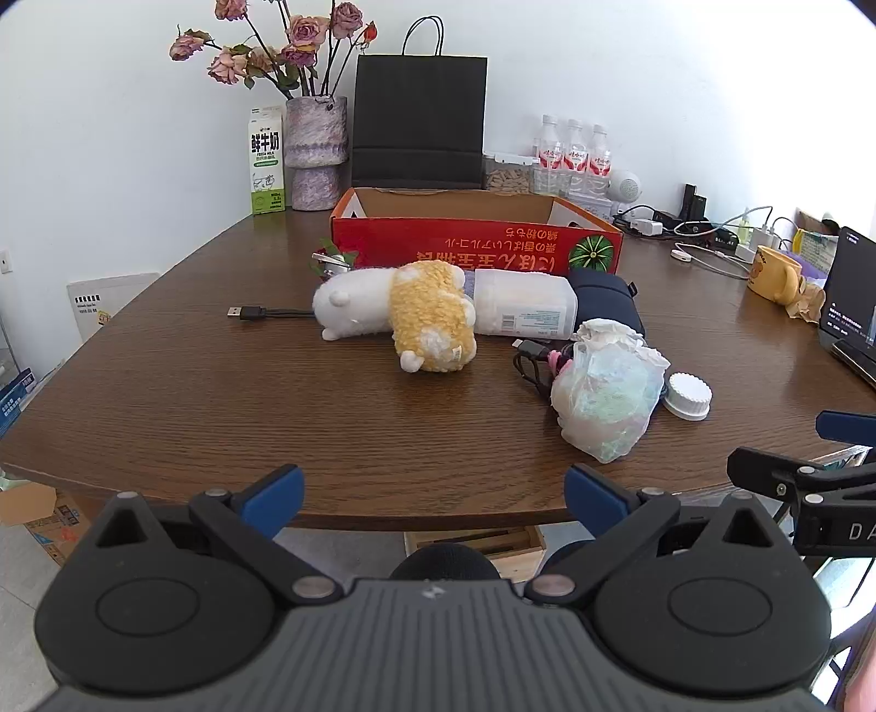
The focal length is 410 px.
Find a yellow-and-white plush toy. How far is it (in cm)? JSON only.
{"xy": [430, 307], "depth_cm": 26.9}
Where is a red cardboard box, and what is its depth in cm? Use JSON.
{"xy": [393, 228], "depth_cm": 40.1}
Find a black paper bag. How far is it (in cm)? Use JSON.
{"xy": [418, 114], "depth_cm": 68.3}
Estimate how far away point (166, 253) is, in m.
0.895
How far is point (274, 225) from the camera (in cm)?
66.7
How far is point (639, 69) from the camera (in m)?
0.697
